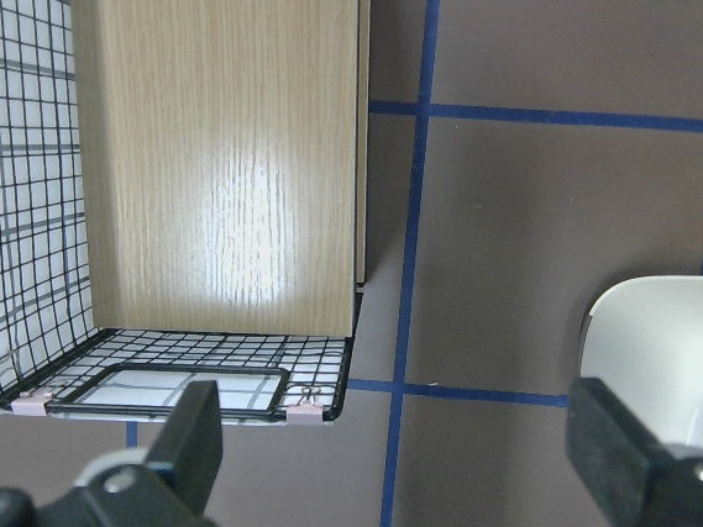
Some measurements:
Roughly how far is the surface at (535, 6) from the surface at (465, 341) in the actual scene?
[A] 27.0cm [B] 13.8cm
[A]

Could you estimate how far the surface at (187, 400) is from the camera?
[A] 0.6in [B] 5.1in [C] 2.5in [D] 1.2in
[B]

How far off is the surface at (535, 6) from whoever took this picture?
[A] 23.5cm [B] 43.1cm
[B]

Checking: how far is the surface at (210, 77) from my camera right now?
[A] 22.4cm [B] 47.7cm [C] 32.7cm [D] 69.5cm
[C]

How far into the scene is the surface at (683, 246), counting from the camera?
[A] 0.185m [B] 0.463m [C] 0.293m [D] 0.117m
[B]

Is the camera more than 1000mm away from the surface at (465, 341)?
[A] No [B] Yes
[A]

